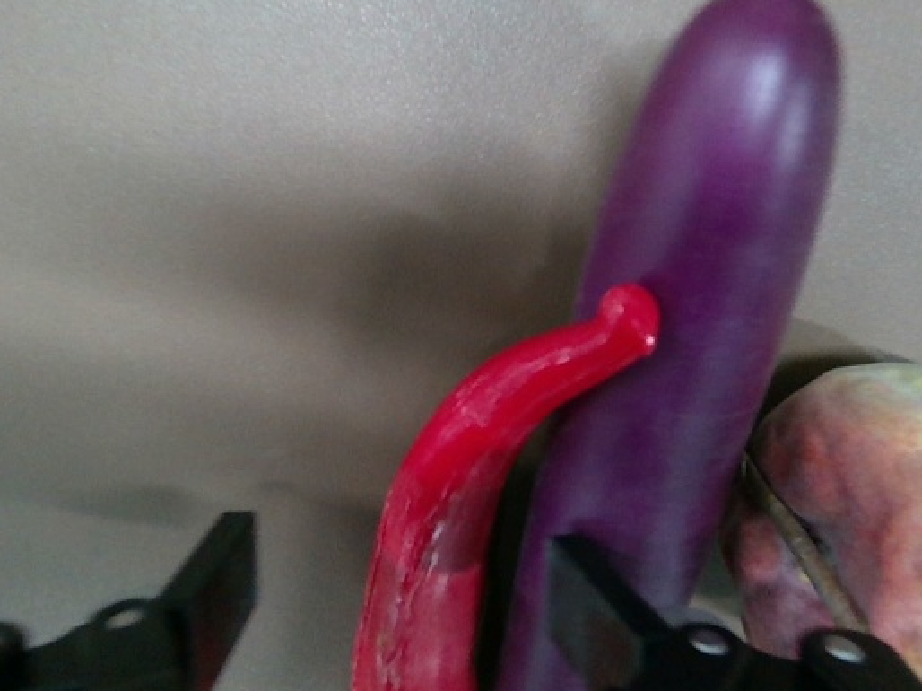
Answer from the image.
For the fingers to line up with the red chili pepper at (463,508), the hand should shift 1.3 cm right.
